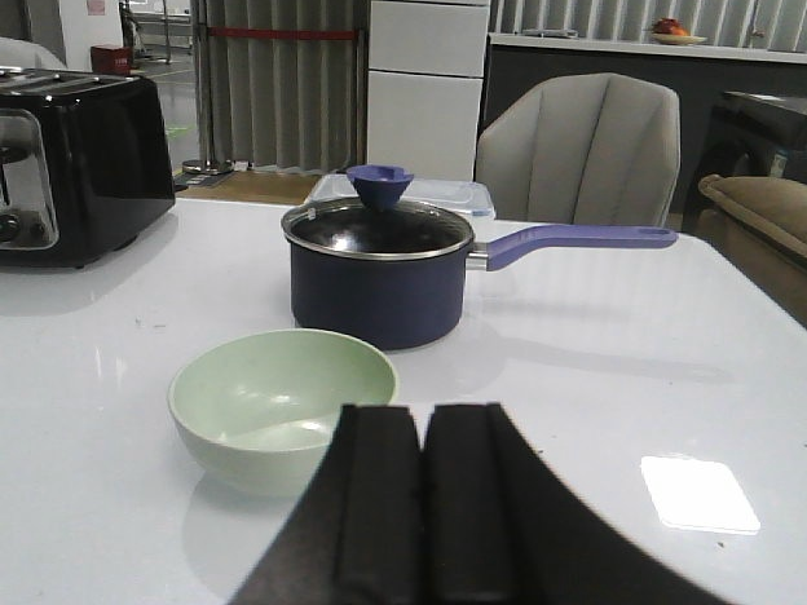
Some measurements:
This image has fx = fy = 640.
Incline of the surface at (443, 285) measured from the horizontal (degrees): 87 degrees
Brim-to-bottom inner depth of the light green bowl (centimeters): 5.4 centimeters
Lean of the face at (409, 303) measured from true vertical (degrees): 2 degrees
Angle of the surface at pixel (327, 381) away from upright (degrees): 17 degrees
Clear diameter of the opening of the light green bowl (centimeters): 13.2 centimeters
